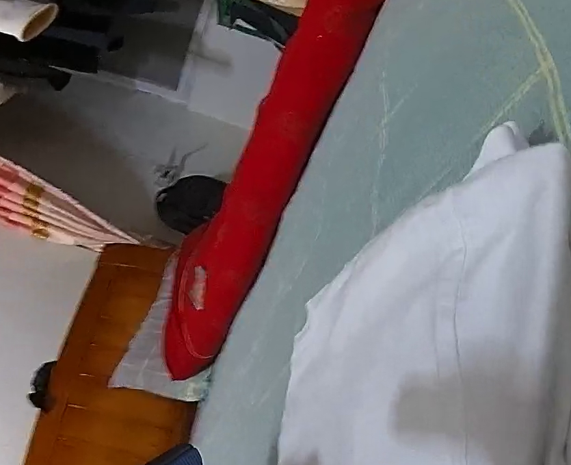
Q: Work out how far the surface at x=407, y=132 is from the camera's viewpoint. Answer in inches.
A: 13.8in
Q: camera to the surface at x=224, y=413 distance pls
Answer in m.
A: 0.842m
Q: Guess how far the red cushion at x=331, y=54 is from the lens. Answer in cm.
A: 70.5cm
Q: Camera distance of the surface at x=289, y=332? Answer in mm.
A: 505mm
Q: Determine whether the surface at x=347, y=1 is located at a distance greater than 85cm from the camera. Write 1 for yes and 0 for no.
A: 0
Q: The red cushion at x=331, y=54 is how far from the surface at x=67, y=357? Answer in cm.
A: 143.9cm
